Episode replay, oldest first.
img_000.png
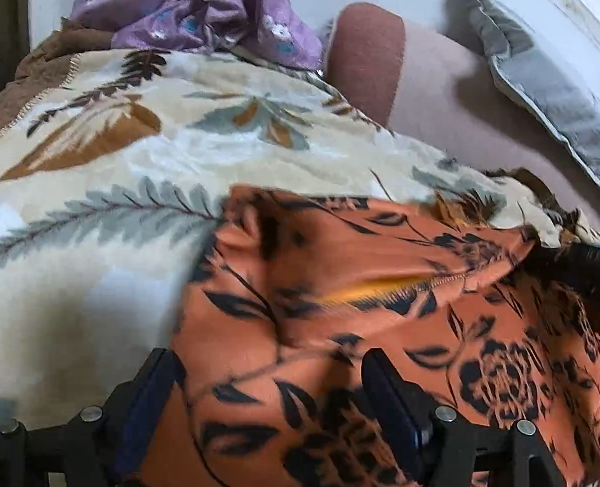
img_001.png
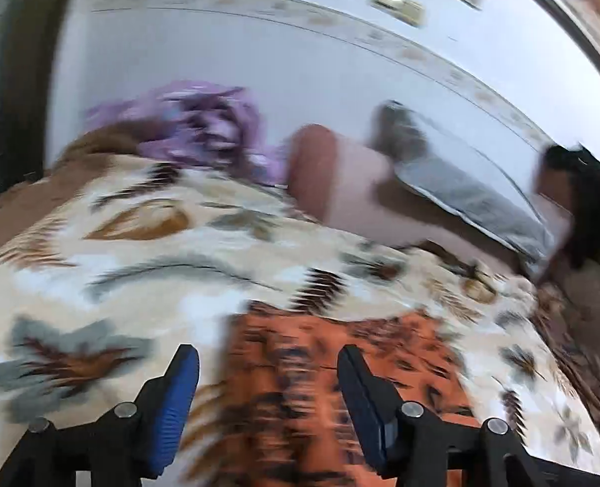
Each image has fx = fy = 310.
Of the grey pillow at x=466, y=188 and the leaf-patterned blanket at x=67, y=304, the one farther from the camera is the grey pillow.
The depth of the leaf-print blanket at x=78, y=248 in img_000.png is 150 mm.
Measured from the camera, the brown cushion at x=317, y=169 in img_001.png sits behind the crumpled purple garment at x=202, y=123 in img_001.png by 120 mm.
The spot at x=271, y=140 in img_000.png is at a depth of 296 mm.
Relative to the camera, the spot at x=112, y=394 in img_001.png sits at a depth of 183 mm.
